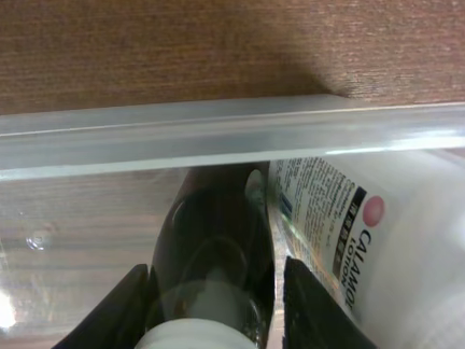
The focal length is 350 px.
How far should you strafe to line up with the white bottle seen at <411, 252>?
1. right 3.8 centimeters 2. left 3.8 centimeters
1
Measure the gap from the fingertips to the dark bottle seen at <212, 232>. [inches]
0.6 inches
